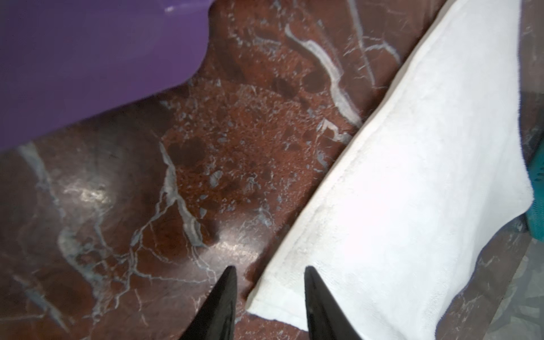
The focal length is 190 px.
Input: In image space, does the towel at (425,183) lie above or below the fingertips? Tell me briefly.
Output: In the frame, the towel at (425,183) is above the fingertips.
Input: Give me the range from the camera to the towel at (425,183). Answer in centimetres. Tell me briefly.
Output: 17.8 centimetres from the camera.
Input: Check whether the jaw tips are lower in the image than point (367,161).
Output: Yes.
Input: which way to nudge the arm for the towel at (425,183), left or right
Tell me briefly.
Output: Should be right.
